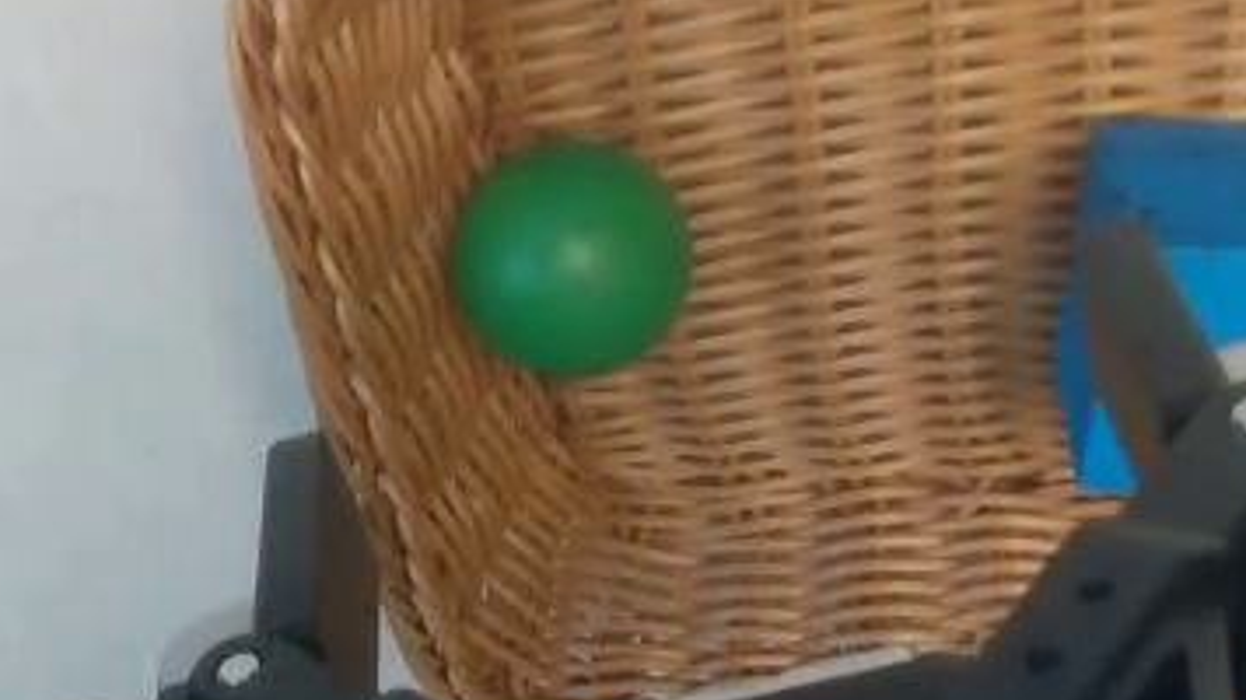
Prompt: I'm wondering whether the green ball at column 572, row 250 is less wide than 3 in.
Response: yes

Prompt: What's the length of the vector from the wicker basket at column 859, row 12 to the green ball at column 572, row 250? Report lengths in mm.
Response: 66 mm

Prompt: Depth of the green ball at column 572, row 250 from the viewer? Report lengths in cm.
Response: 39.4 cm

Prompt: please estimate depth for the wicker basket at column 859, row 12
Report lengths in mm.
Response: 387 mm

